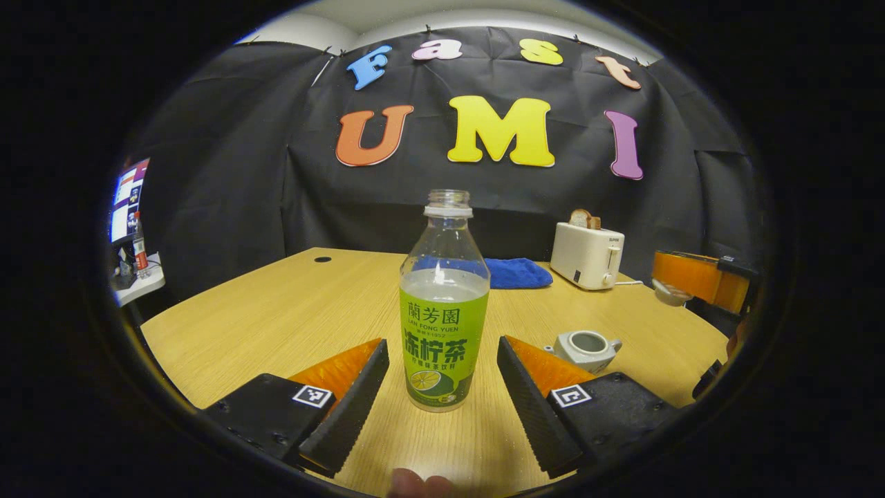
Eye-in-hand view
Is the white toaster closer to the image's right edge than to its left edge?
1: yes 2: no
1
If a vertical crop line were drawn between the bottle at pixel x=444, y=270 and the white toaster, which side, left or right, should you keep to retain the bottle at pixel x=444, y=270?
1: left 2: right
1
